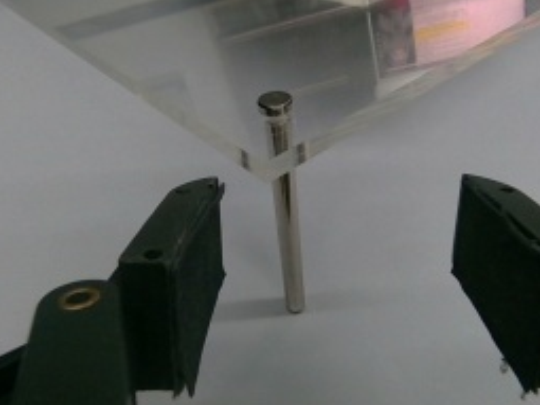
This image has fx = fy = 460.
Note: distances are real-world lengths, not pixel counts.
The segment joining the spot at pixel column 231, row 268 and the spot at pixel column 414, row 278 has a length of 0.060 m.
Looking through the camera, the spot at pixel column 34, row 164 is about 0.174 m away.
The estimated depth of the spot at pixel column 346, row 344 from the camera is 0.136 m.
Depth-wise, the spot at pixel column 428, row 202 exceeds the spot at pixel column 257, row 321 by 0.033 m.
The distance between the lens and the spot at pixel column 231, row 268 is 0.150 m.
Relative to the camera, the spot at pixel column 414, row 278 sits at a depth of 0.151 m.
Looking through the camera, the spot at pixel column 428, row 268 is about 0.153 m away.
